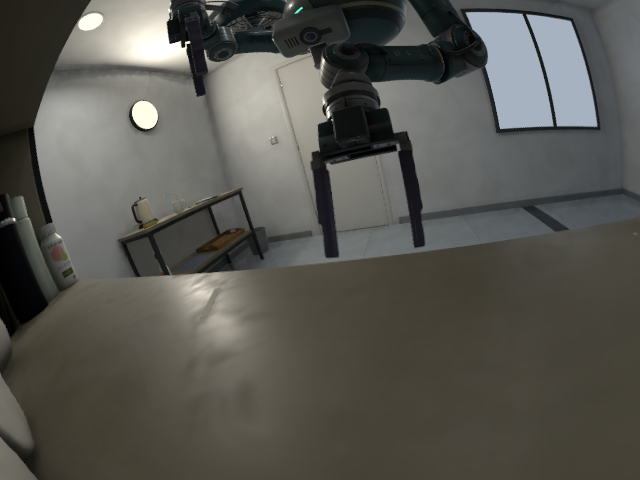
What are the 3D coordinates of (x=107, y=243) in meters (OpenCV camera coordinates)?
(-1.674, 0.028, 1.459)

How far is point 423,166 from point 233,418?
8.473 feet

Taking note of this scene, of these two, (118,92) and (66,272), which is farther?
(118,92)

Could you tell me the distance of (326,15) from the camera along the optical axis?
307 mm

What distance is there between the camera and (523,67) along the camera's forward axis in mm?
1479

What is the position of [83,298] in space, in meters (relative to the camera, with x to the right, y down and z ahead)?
(-0.324, 0.080, 0.224)

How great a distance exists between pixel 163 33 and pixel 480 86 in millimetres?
2949

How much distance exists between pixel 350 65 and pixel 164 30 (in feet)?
7.455

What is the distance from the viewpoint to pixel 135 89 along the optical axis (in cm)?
164.5

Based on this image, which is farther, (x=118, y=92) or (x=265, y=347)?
(x=118, y=92)

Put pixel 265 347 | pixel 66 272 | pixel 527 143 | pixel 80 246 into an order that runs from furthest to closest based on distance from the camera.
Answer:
1. pixel 527 143
2. pixel 80 246
3. pixel 66 272
4. pixel 265 347

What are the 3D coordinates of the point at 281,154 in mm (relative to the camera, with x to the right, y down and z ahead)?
(-432, -960, 2661)

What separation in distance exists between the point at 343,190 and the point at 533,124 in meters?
2.255

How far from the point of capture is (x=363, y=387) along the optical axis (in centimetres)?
6.4

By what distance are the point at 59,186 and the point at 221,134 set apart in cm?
205.3

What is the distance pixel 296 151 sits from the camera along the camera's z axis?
259.0 cm

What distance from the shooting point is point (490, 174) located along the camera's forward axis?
207.3 cm

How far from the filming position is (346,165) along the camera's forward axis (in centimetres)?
251.4

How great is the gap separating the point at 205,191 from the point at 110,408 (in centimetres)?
288.6

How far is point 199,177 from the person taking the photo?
252.4cm

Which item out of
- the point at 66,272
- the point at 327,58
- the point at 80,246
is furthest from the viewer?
the point at 80,246

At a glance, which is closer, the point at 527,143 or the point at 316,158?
the point at 316,158

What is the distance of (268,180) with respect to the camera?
2833mm
